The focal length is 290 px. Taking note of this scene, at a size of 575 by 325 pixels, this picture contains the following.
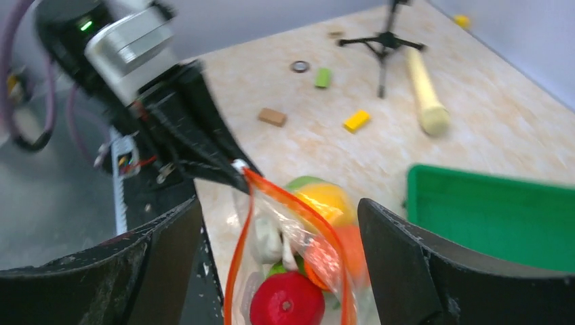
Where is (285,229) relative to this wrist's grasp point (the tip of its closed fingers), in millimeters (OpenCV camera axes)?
(2, 43, 138)

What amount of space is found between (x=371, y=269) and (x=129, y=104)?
0.22m

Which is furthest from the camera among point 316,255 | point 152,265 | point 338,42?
point 338,42

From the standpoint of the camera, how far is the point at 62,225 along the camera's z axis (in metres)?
0.47

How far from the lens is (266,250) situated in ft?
1.00

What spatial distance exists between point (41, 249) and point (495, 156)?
0.76m

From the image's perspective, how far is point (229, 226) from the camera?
0.46 metres

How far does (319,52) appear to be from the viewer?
2.242 feet

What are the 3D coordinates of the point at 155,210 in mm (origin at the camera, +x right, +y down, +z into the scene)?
(-215, 75, 474)

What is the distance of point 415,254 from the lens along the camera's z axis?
8.5 cm

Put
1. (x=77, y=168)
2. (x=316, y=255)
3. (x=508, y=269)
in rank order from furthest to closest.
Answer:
(x=77, y=168), (x=316, y=255), (x=508, y=269)

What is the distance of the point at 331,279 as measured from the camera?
262 mm

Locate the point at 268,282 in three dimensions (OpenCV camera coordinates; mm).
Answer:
(-18, 115, 285)

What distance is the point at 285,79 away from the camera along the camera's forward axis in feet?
2.09

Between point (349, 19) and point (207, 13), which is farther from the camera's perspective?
point (349, 19)

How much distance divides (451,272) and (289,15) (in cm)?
83.0

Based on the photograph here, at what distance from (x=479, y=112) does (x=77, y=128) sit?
797mm

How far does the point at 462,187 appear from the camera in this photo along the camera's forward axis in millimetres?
435

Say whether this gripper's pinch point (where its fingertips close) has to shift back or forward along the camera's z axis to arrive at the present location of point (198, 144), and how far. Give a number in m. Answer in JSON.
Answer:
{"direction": "forward", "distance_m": 0.114}

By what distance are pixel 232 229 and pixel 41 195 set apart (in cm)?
34.5

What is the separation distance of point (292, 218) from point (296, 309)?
0.267 ft

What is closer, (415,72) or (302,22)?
(415,72)

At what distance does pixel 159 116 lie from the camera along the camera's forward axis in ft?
0.78

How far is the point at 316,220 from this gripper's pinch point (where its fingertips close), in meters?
0.12

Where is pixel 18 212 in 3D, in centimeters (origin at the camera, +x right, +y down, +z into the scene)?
(-44.9, 8.0, 48.4)

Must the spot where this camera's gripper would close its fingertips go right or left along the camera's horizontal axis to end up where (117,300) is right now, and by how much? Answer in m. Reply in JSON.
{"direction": "left", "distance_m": 0.039}

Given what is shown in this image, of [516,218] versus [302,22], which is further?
[302,22]
